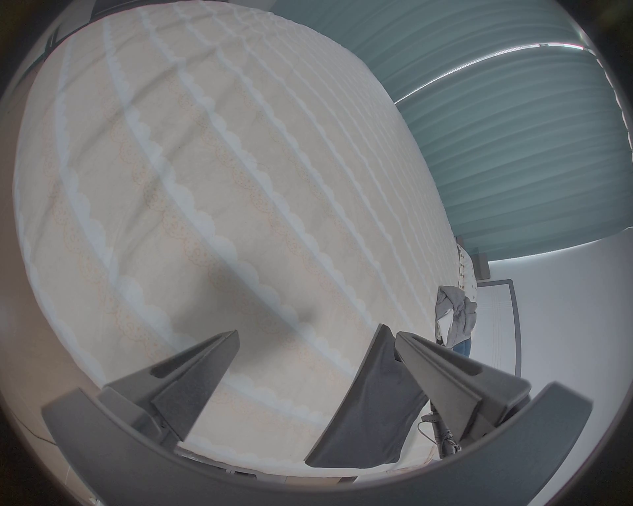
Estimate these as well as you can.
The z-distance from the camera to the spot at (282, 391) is 14.0cm.
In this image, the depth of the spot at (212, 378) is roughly 6.1cm.
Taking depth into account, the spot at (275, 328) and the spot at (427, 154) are 159.6cm apart.
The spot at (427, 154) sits 110.3cm from the camera.
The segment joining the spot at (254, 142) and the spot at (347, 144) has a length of 19.7cm.
